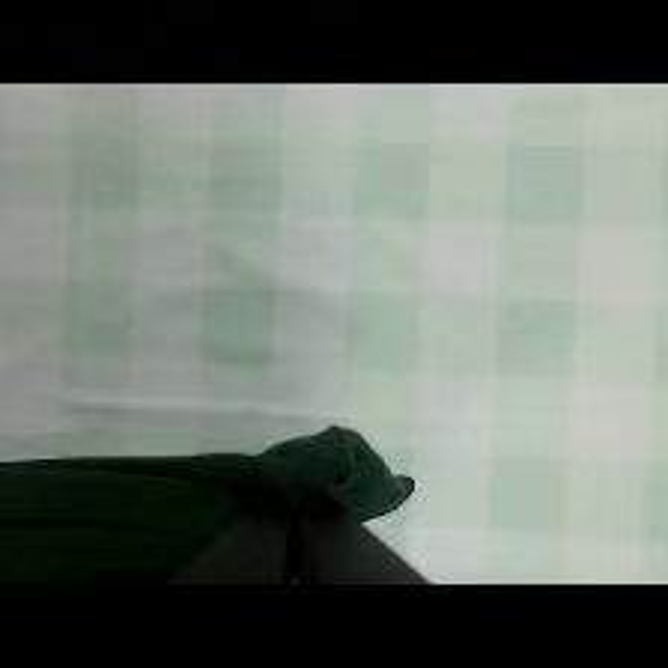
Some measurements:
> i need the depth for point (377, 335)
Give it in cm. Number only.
37.2
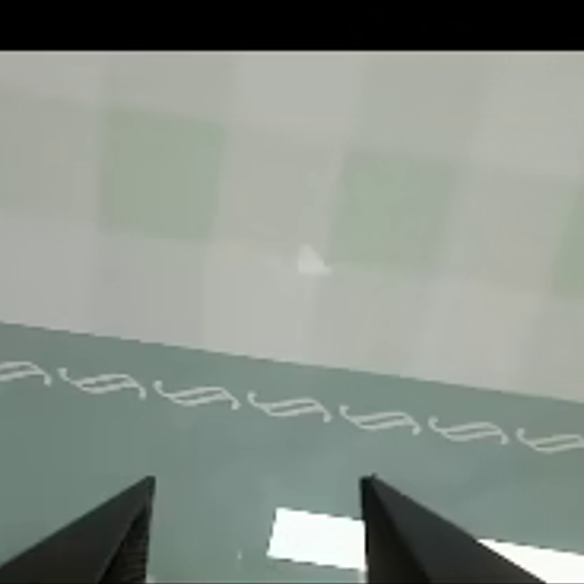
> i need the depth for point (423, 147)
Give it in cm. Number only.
25.3
